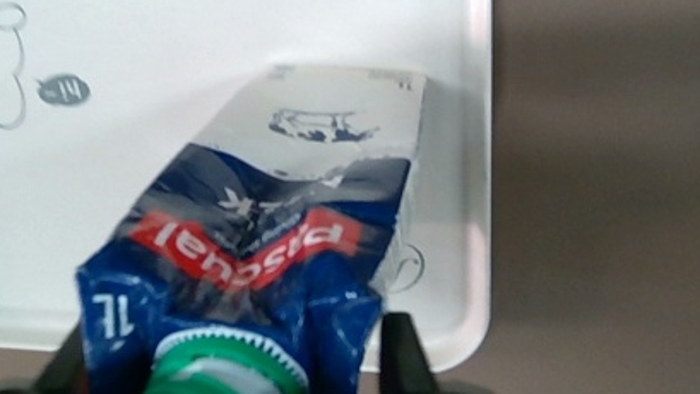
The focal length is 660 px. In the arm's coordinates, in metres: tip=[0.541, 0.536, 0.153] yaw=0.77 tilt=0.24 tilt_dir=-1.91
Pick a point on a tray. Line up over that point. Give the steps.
Tray: at (100, 36)
Going straight down, the gripper lands at: (253, 345)
Error right in the image ~ -0.115 m
Error up in the image ~ 0.057 m
Image right, in the arm's axes = (cos(yaw), sin(yaw)) = (cos(0.77), sin(0.77)) = (0.718, 0.696)
Image up, in the arm's axes = (-sin(yaw), cos(yaw)) = (-0.696, 0.718)
Move = error right * image right + error up * image up = -0.115 * (0.718, 0.696) + 0.057 * (-0.696, 0.718) = (-0.122, -0.039) m
Target = tip + move = (0.541, 0.536) + (-0.122, -0.039) = (0.419, 0.497) m
Distance to move = sqrt((-0.122)**2 + (-0.039)**2) = 0.128 m
Lined up before the move (within 0.02 m)? 0.128 >= 0.02, so no
